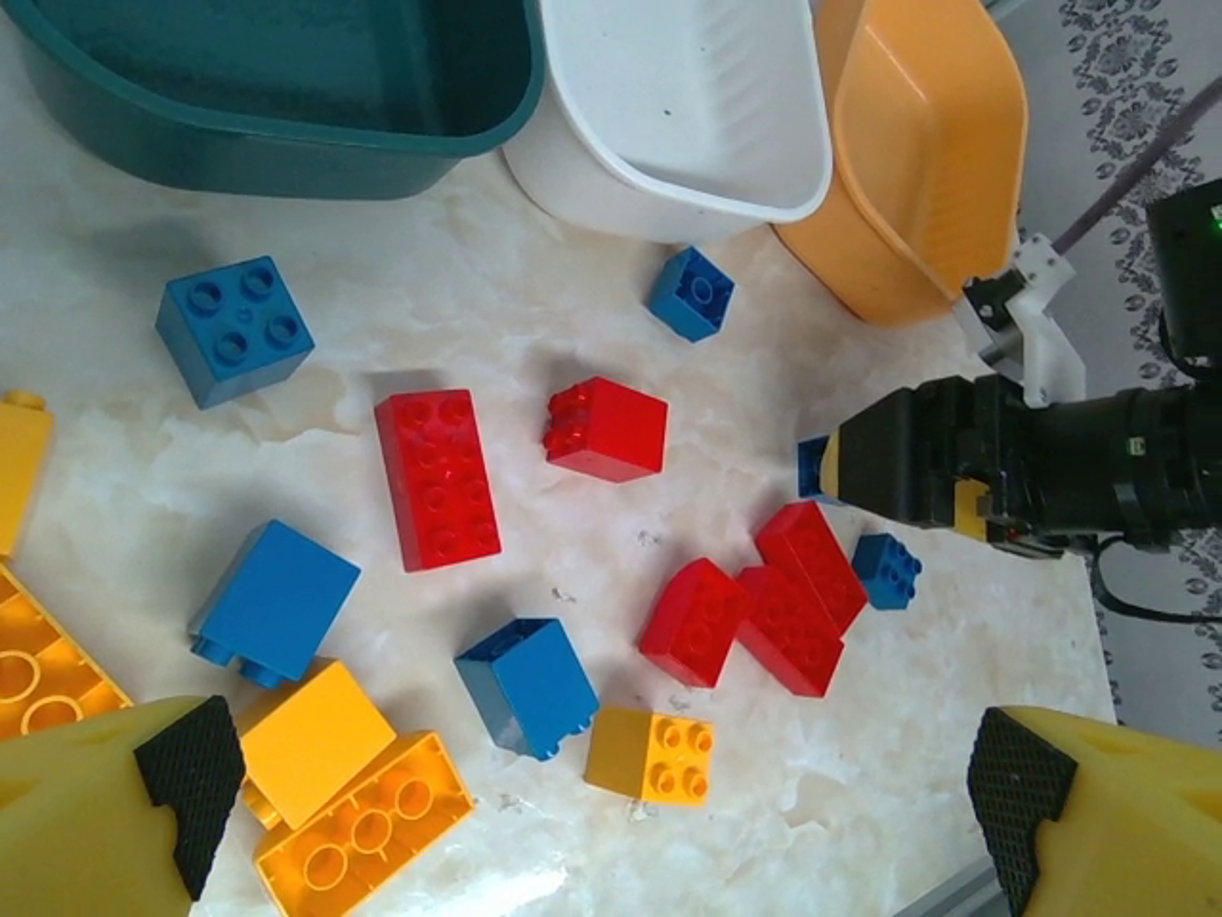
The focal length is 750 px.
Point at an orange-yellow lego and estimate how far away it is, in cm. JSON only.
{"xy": [319, 868], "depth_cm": 22.6}
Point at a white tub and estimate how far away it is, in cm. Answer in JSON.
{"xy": [676, 128], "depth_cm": 39.9}
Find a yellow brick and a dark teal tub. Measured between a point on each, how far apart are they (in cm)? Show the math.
Yellow brick: pixel (646, 755), depth: about 28.0 cm
Dark teal tub: pixel (243, 96), depth: about 27.1 cm
Gap across the image: about 28.4 cm
Depth gap = 28.0 - 27.1 = 0.9 cm
Distance = sqrt(gap across the image^2 + depth gap^2) = sqrt(28.4^2 + 0.9^2) = 28.4 cm
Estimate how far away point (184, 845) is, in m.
0.08
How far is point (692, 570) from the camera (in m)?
0.34
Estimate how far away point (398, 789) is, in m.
0.24
